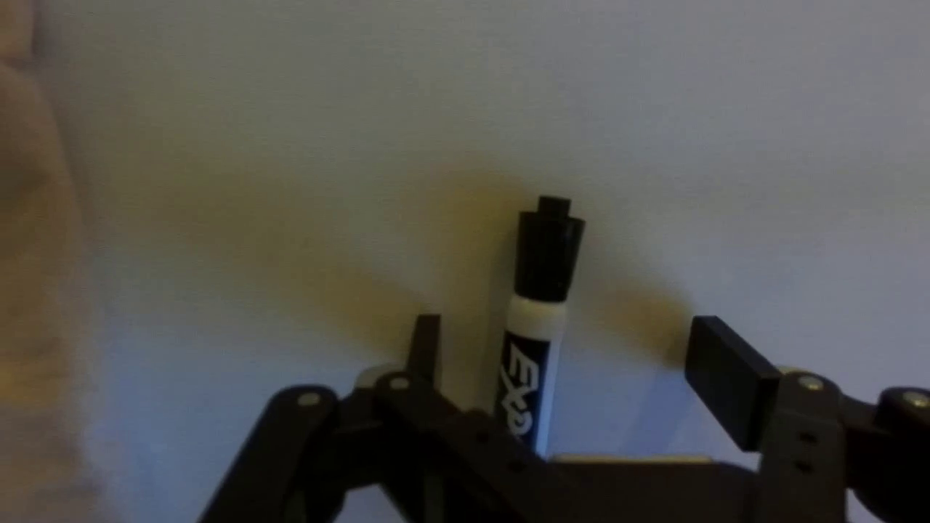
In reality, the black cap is 1.6 centimetres wide.
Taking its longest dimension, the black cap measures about 2.9 centimetres.
